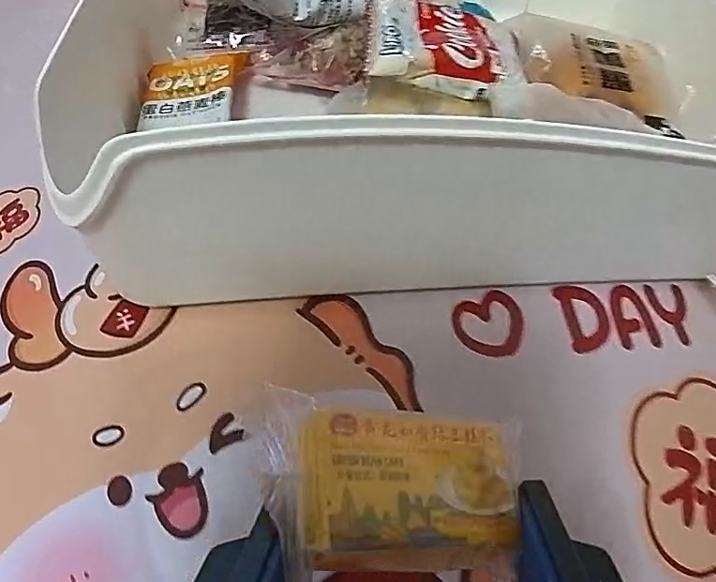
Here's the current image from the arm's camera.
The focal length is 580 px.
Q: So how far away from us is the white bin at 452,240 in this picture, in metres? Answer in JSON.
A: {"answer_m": 0.19}
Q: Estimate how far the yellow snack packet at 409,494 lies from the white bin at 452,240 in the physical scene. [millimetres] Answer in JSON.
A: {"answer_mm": 107}
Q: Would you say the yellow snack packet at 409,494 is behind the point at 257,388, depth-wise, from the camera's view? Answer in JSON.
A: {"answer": false}
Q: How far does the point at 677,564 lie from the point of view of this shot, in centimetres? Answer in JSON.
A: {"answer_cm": 17}
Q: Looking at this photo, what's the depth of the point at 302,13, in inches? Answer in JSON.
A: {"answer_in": 10}
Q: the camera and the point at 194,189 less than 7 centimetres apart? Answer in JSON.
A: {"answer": false}
